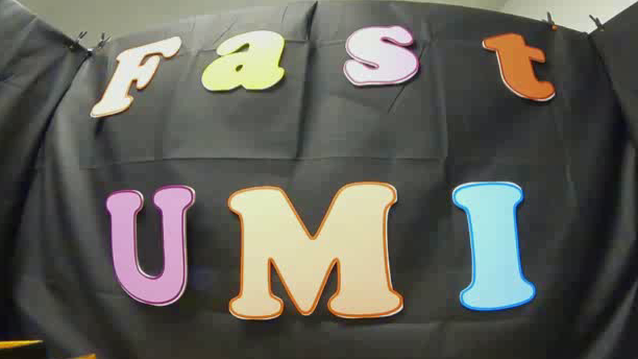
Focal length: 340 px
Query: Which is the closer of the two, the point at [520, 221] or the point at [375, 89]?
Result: The point at [520, 221]
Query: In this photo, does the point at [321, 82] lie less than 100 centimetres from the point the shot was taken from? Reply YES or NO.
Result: YES
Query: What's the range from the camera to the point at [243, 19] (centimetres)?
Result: About 92.6 centimetres
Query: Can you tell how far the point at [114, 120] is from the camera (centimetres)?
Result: About 83.5 centimetres
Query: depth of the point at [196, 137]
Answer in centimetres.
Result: About 78.5 centimetres
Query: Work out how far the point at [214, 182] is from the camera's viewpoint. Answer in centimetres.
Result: About 75.0 centimetres
